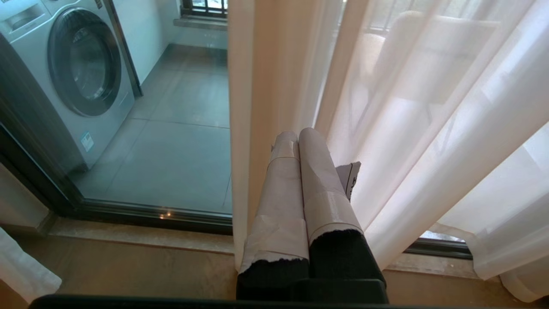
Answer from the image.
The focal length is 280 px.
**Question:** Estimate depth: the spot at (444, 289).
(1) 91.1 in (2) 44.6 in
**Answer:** (2)

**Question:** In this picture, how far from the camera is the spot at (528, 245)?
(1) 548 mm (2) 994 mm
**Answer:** (2)

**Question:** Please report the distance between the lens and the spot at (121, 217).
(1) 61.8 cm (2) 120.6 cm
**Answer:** (2)

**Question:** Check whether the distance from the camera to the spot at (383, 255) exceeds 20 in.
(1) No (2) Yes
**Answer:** (2)

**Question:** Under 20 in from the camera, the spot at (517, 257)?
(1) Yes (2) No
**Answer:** (2)

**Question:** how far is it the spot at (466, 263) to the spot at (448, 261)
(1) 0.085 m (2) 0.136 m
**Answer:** (1)

